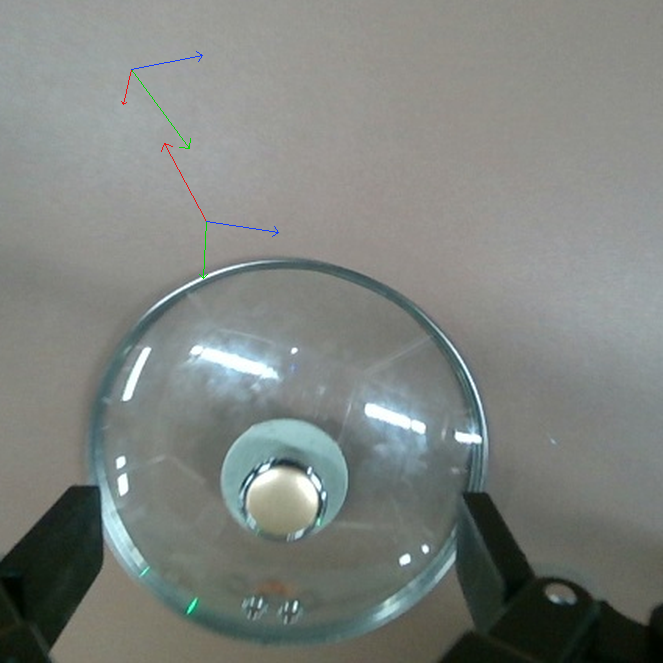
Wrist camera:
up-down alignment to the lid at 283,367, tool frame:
up by 0.2 cm
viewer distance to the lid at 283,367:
36.1 cm
